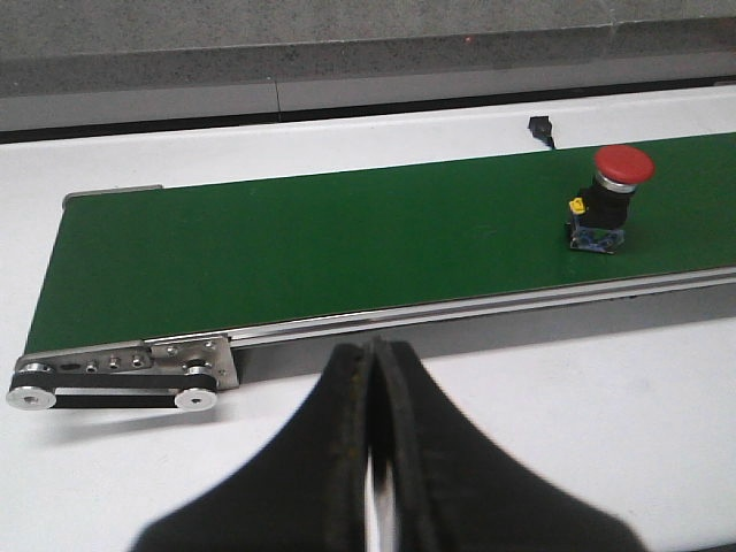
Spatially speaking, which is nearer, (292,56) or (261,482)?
(261,482)

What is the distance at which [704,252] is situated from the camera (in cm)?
41.7

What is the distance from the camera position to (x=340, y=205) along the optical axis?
453 millimetres

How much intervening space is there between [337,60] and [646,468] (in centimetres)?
46.1

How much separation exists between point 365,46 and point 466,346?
0.33 m

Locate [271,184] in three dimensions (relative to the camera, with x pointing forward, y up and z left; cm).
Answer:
(46.9, 5.5, 8.1)

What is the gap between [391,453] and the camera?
0.292 ft

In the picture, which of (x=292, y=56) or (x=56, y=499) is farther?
(x=292, y=56)

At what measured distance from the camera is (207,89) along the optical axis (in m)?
0.60

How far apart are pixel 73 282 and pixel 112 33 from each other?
0.31m

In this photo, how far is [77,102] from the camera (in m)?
0.60

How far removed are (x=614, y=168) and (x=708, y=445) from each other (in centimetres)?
20.2

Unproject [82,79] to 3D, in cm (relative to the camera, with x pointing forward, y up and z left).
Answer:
(57.6, 17.3, 29.1)

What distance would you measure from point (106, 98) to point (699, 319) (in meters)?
0.60

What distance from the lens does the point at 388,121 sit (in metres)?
0.65

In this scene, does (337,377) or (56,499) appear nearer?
(337,377)

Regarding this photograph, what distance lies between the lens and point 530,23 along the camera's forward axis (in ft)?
1.98

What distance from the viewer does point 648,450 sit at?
1.276 ft

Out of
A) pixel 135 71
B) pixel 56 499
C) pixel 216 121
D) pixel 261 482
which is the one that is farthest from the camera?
pixel 216 121

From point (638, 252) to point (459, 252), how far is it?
0.13 meters

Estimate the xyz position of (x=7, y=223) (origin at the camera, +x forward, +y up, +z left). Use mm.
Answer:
(535, 25, 340)

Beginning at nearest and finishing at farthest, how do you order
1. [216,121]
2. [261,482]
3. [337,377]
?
[261,482], [337,377], [216,121]

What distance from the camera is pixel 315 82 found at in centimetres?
61.6
